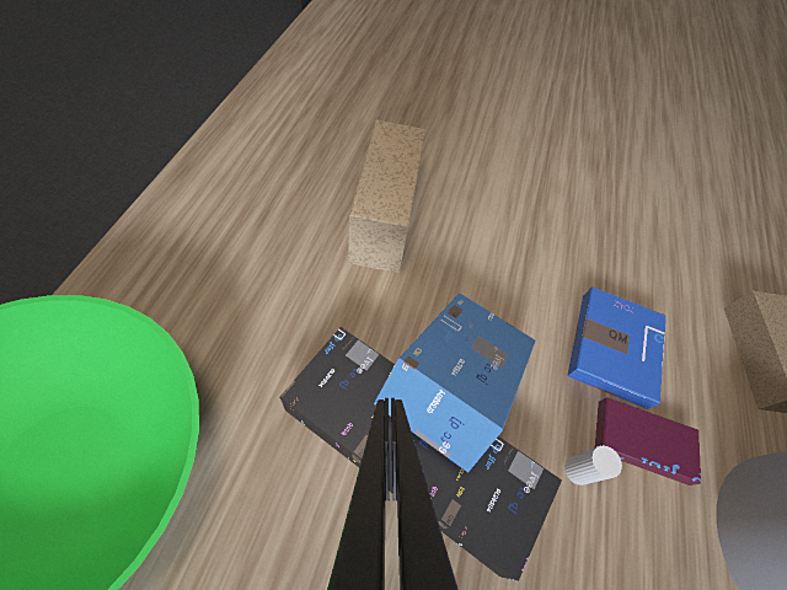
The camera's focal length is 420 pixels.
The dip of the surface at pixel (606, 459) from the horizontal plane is 0°.
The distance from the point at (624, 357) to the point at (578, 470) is 0.079 meters.
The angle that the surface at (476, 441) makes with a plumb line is 30°.
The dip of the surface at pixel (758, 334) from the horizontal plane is 90°.
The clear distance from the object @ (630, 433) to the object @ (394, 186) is 0.148 meters.
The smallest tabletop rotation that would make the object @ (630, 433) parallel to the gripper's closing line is 20°.
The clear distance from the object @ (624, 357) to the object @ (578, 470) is 0.045 meters.
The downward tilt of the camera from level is 59°.
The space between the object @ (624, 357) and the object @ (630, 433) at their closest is 0.006 meters.
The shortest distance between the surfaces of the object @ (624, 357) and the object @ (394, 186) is 0.123 meters.
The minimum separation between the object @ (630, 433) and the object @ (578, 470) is 0.008 meters.
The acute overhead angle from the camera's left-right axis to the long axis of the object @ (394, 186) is 81°.
